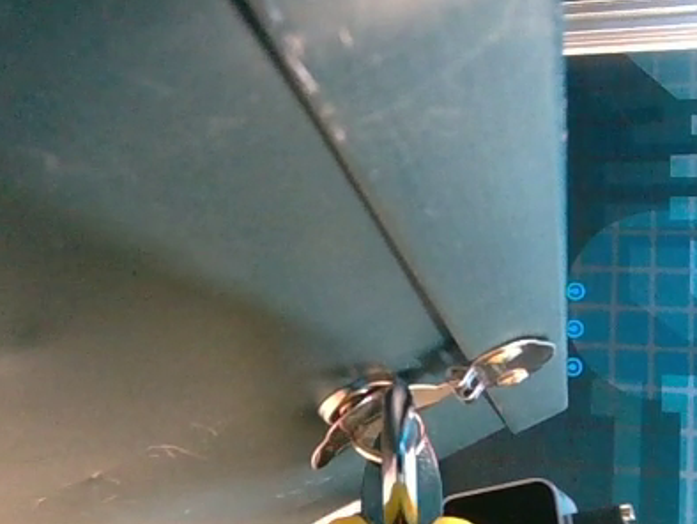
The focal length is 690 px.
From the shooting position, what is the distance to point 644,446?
605 mm

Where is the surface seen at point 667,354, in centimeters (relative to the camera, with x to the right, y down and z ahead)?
(29.8, 8.6, 62.0)

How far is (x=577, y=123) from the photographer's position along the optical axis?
2.320ft

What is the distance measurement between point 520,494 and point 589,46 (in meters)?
0.606

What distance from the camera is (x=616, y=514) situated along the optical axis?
21.0 centimetres

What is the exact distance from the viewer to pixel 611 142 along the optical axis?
69.0cm

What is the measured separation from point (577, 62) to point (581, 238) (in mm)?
191

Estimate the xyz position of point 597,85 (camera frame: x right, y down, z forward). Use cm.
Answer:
(25.7, -18.2, 71.0)

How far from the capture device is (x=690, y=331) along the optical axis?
61.8 centimetres

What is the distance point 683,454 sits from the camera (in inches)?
23.32

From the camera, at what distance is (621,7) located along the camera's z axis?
0.685 meters

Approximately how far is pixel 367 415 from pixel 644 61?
0.705 metres

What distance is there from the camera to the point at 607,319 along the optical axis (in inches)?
25.44

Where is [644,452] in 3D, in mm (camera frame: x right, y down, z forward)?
(272, 174, 604)

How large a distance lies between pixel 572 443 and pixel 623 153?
0.293m

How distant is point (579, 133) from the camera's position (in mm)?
704
